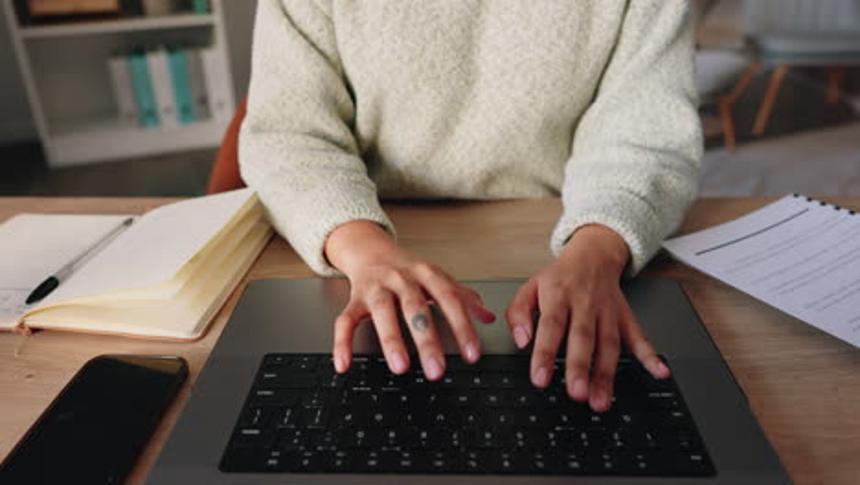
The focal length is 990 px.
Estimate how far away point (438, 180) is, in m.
0.973
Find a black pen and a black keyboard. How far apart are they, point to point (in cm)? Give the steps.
Black pen: at (72, 265), depth ≈ 78.9 cm
Black keyboard: at (456, 421), depth ≈ 60.3 cm
Gap across the image ≈ 31.3 cm
Depth gap = 78.9 - 60.3 = 18.6 cm
Total distance = sqrt(gap across the image^2 + depth gap^2) = sqrt(31.3^2 + 18.6^2) = 36.4 cm
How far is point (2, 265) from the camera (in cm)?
80.0
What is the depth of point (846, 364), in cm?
66.4
